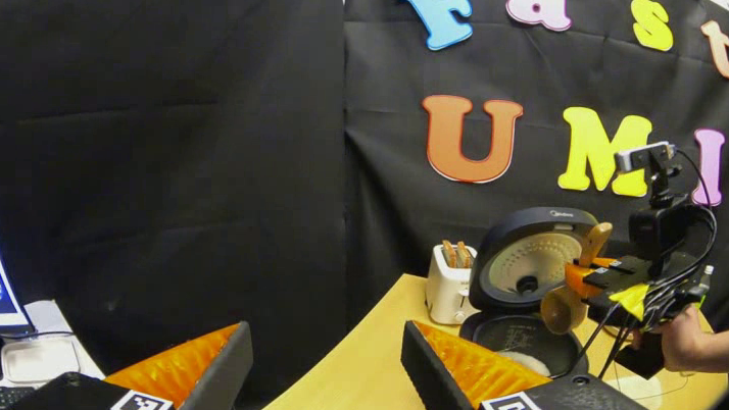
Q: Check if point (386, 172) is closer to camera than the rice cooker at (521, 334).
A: No.
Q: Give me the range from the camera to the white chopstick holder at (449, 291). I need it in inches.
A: Roughly 27.9 in.
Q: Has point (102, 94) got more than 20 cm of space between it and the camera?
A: Yes.
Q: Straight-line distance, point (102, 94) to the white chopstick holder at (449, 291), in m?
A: Roughly 0.886 m.
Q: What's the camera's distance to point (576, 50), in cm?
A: Roughly 74.5 cm.
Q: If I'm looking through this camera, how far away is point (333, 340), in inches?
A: Roughly 47.2 in.
